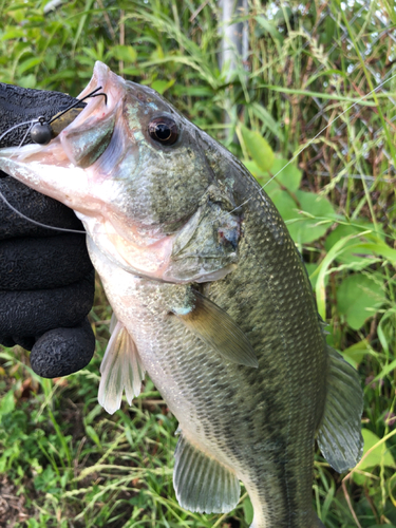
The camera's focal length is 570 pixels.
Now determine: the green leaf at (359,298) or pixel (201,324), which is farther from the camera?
green leaf at (359,298)
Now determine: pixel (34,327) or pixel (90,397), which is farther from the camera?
pixel (90,397)
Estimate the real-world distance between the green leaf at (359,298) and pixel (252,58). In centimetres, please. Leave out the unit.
31.8
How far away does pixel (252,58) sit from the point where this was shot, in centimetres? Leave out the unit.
65.1
